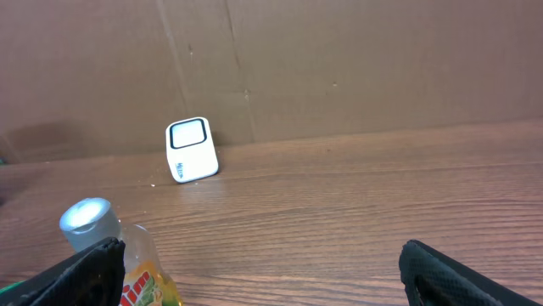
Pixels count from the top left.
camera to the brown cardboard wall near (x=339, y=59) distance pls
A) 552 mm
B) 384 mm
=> A
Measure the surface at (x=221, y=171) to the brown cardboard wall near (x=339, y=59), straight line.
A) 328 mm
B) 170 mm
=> A
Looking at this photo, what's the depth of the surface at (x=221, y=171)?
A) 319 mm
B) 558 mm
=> B
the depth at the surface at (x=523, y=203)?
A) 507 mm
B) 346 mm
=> B
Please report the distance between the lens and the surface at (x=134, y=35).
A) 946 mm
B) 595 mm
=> B
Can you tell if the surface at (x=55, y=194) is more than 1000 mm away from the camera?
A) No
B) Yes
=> A
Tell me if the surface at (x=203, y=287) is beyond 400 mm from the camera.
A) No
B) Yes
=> A
